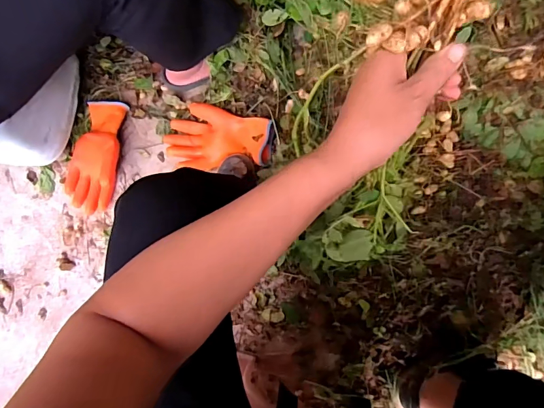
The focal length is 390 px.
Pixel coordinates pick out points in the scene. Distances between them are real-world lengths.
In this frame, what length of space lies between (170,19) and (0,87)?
26.7cm

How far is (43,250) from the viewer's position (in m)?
0.909

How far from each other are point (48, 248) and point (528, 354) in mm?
999

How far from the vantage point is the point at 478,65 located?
74.2 cm

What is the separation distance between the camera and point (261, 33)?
792 mm

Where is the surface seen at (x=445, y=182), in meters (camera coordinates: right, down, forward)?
(0.335, -0.041, 0.762)

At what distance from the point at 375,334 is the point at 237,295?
1.706 feet

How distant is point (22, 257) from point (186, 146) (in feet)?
1.537

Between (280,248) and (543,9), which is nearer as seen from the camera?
(280,248)

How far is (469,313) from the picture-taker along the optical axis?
0.718 meters

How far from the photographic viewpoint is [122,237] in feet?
1.246

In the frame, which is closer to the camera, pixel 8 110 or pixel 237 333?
pixel 8 110

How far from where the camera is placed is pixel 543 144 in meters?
0.709

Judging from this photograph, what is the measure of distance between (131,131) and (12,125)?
23.4cm

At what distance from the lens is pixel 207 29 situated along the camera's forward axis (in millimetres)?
692

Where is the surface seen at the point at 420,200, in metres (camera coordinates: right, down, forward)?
(0.288, -0.007, 0.763)

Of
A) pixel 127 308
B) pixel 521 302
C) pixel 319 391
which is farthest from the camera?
pixel 319 391

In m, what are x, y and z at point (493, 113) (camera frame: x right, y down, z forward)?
(0.406, -0.166, 0.724)

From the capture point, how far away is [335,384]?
2.585 feet

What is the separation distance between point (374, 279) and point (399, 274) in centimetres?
4.9

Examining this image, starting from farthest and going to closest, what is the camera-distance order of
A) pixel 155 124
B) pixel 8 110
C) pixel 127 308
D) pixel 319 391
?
pixel 155 124 > pixel 319 391 > pixel 8 110 > pixel 127 308

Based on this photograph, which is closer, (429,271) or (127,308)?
(127,308)

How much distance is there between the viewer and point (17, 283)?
905 mm
